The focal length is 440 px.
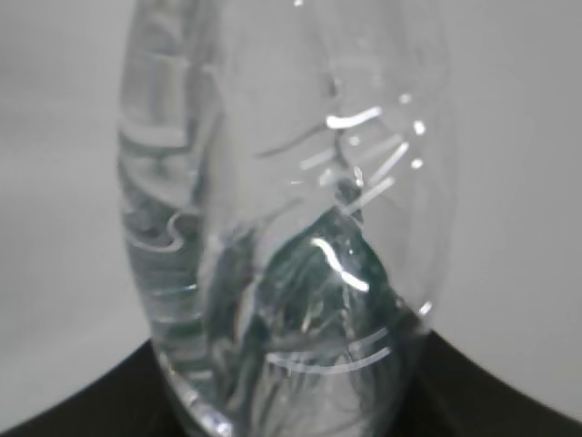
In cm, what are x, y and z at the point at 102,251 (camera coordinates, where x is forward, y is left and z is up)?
(29.8, 12.7, -3.3)

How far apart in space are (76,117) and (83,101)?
12 mm

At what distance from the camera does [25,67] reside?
24.2 centimetres

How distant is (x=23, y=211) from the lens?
0.805 ft

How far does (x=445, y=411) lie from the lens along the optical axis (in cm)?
6.3

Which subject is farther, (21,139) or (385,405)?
(21,139)

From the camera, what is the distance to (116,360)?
0.318 metres

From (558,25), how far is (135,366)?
0.421 metres

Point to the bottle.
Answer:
(283, 209)

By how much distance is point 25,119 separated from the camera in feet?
0.801

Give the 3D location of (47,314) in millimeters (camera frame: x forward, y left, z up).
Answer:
(264, 144, -66)

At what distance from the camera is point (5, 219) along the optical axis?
0.236m

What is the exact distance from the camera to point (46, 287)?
262 mm

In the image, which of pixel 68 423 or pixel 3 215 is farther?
pixel 3 215

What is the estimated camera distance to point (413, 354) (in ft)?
0.272

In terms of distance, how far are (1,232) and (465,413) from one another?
0.808ft

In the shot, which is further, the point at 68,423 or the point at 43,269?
the point at 43,269
